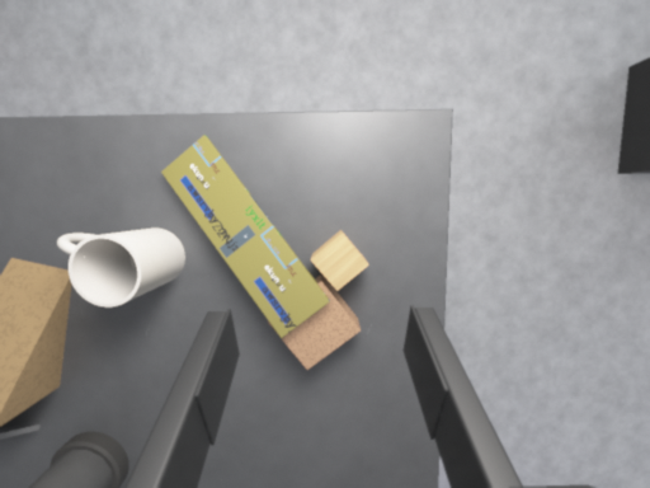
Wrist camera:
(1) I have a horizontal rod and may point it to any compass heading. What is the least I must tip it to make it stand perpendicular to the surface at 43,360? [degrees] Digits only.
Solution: 0
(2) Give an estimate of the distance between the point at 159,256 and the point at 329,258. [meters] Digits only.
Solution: 0.174
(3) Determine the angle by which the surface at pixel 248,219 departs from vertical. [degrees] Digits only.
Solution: 80
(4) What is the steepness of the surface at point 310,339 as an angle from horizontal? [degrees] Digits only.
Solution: 0
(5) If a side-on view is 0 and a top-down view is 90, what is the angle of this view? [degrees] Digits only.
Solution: 83
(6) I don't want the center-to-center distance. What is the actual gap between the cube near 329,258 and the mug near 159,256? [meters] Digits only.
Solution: 0.153
